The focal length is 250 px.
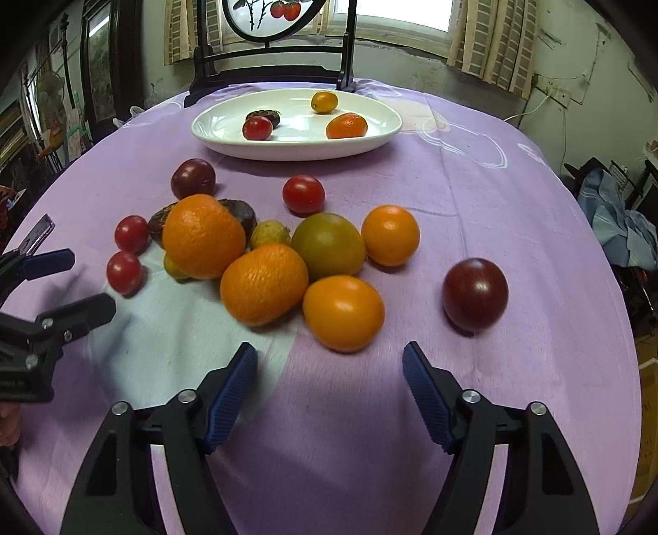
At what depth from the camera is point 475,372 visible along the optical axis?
120 mm

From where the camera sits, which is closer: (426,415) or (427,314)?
(426,415)

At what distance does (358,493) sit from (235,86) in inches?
28.05

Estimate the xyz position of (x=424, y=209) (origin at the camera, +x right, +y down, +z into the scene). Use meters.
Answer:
(0.081, -0.061, 0.201)

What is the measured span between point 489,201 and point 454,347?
173mm

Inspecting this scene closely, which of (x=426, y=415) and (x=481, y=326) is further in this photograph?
(x=481, y=326)

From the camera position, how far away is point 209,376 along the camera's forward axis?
0.084m

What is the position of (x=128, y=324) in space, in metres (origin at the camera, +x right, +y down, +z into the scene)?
(-0.129, 0.028, 0.123)

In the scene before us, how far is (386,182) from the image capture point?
0.220 metres

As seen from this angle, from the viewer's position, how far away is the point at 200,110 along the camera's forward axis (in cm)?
34.2

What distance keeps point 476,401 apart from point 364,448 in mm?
59

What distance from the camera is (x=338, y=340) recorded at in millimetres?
111

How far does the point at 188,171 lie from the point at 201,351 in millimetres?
141

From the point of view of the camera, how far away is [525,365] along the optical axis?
11.9cm

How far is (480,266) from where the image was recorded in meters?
0.122

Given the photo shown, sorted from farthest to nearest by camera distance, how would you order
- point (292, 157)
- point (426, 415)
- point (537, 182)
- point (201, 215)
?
point (537, 182) > point (292, 157) > point (201, 215) > point (426, 415)

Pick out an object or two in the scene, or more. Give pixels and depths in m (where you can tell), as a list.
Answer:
- white oval plate (214,132)
- green-brown tomato (329,246): 0.129 m
- dark plum tomato (475,294): 0.117 m
- orange tomato (344,312): 0.109 m

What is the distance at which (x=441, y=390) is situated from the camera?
3.05 inches
